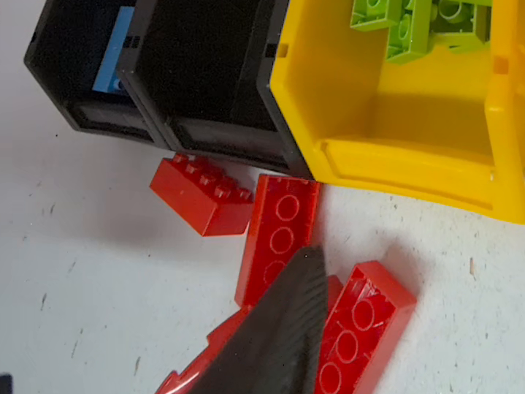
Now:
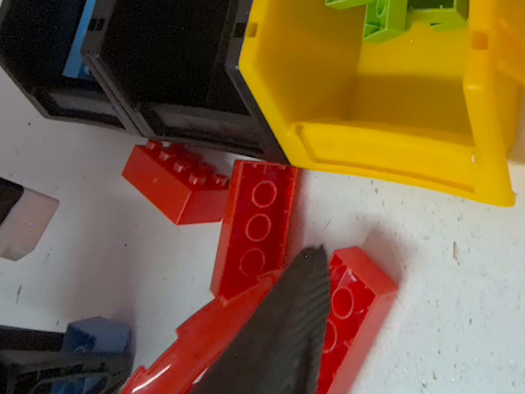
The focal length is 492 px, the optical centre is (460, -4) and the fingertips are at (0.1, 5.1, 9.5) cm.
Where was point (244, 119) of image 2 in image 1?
[270, 135]
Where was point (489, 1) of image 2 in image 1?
[509, 27]
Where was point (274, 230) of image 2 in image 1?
[296, 243]
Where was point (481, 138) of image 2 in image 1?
[500, 158]
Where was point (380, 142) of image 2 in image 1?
[400, 160]
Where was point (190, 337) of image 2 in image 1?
[217, 345]
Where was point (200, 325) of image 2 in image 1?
[227, 334]
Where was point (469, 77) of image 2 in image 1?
[490, 100]
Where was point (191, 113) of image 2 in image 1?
[219, 128]
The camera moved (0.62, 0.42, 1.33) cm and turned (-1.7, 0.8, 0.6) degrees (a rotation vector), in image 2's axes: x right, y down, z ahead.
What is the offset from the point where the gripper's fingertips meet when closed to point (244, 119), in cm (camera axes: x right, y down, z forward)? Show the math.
Match in image 1: (270, 135)
Lens distortion: small
Corrected for the turn = (270, 135) rotated by (1.7, -0.8, -0.6) degrees = (265, 122)
Parallax in x = 265 - 244 = 21 px
Pixels from centre = 265 - 460 = -195 px
Depth = (focal length × move right - pixels from centre × move ahead) / parallax = (492 × 0.62 - (-195) × 1.33) / 21 = (305.04 - (-259.35)) / 21 = 564.39 / 21 = 26.9 cm
Right of the camera ≈ -11.8 cm
Down from the camera ≈ 6.2 cm
Offset = (right, down, depth) - fingertips = (-11.8, 6.2, 26.9) - (0.1, 5.1, 9.5) = (-11.9, 1.1, 17.4) cm
Would the fingertips close on that exact spot? no
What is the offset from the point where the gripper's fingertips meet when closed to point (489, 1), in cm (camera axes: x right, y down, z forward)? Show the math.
Match in image 1: (509, 27)
Lens distortion: small
Corrected for the turn = (509, 27) rotated by (1.7, -0.8, -0.6) degrees = (502, 12)
Parallax in x = 502 - 489 = 13 px
Pixels from centre = 502 - 460 = 42 px
Depth = (focal length × move right - pixels from centre × move ahead) / parallax = (492 × 0.62 - 42 × 1.33) / 13 = (305.04 - 55.86) / 13 = 249.18 / 13 = 19.2 cm
Right of the camera = (x - centre x) × depth / focal length = (489 - 460) × 19.2 / 492 = 1.1 cm
Down from the camera = (y - centre y) × depth / focal length = (1 - (-4)) × 19.2 / 492 = 0.2 cm
Offset = (right, down, depth) - fingertips = (1.1, 0.2, 19.2) - (0.1, 5.1, 9.5) = (1.0, -4.9, 9.7) cm
Would the fingertips close on that exact spot? no
